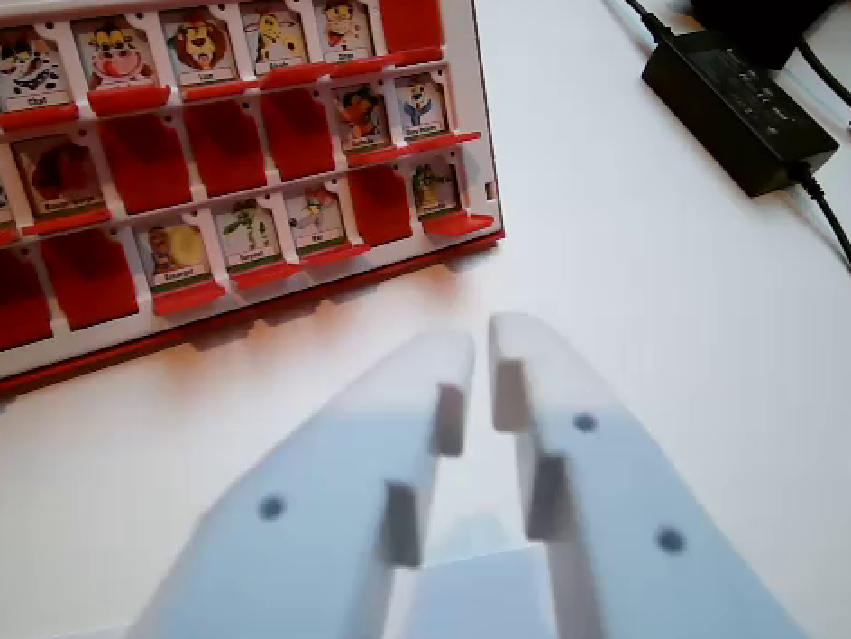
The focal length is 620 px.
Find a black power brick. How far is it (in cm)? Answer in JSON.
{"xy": [736, 105], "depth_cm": 38.7}
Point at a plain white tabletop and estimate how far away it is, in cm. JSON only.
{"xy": [684, 305], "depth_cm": 33.1}
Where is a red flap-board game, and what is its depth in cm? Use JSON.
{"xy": [161, 143], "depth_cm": 25.0}
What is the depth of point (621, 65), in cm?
44.1
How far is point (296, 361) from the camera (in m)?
0.28
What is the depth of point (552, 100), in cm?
40.8
